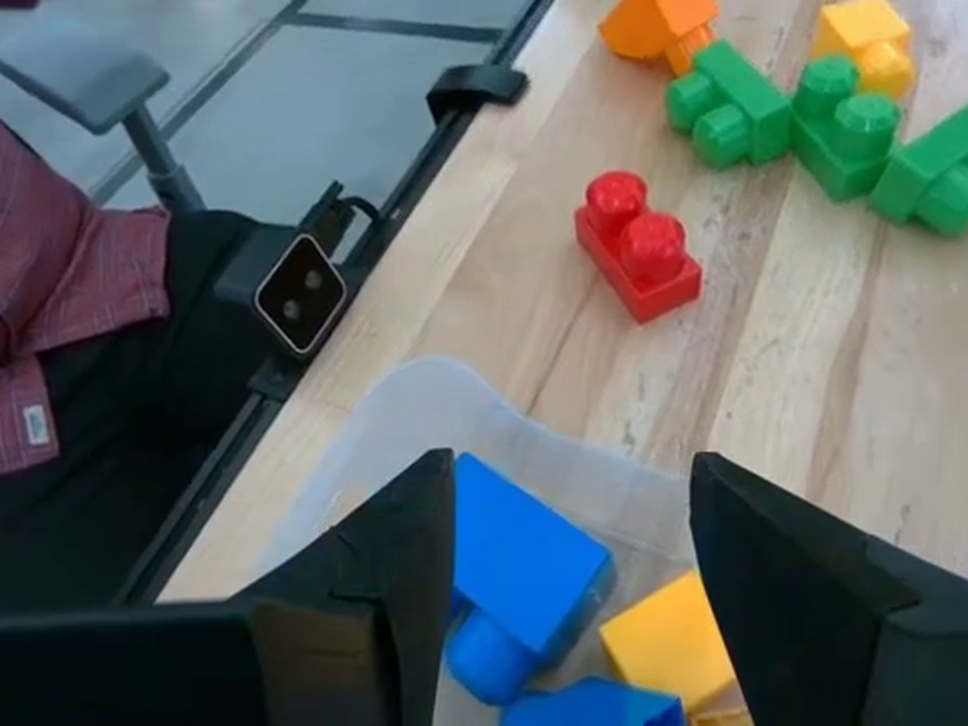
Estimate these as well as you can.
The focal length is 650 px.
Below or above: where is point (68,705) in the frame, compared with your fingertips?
below
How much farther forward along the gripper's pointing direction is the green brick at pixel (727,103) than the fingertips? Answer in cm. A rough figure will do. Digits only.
25
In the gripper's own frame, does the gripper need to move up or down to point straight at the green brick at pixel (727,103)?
up
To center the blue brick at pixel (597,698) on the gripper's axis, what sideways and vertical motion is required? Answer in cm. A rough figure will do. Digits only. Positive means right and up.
1, -9
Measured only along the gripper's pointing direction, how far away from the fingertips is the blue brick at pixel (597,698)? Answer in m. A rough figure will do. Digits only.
0.04
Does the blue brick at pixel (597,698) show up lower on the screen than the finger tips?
yes
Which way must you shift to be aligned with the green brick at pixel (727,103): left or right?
right
